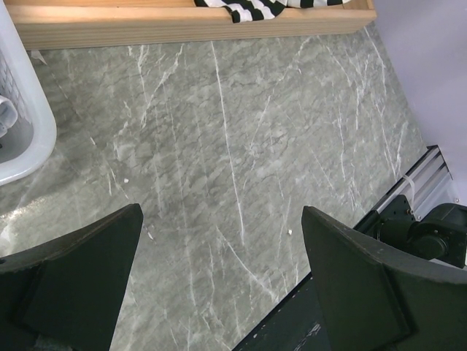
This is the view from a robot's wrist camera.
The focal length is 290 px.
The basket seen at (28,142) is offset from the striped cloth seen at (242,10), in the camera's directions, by 166 mm to the left, 184 mm down and 145 mm back.
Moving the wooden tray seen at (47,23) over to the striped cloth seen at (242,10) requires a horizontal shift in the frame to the right.
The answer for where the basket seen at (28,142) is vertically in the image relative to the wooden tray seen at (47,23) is down.
